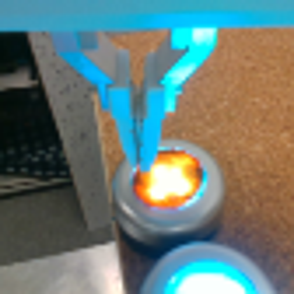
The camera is 215 millimeters above the table.
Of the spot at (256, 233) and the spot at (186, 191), the spot at (256, 233) is lower.
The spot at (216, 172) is 37 millimeters above the table.
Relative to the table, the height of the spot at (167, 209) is 39 millimeters.
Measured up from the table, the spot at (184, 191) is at 42 millimeters.
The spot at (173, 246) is 22 millimeters above the table.
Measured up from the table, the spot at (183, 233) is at 32 millimeters.
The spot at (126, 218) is 31 millimeters above the table.
